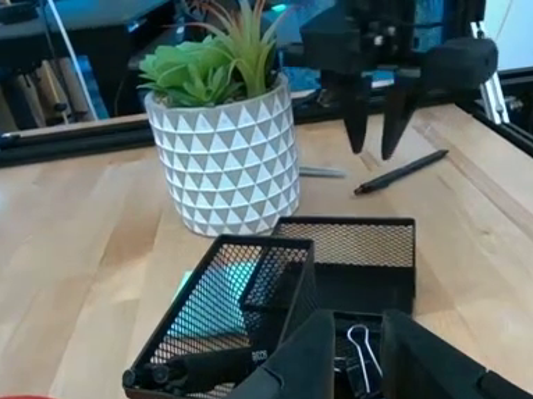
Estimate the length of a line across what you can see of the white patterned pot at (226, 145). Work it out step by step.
Real span ≈ 11.8 cm
Edge pixels: (166, 168), (296, 150)
Span in the image = √((296 - 166)² + (168 - 150)²) = 131 px
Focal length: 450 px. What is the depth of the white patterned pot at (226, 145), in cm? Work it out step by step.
Distance = focal length · real span / span in the image = 450 · 11.8 / 131 = 40.5 cm
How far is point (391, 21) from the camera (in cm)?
35.4
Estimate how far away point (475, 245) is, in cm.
38.0
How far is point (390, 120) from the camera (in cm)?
40.2
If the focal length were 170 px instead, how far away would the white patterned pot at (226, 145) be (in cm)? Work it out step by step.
Distance = focal length · real span / span in the image = 170 · 11.8 / 131 = 15.3 cm
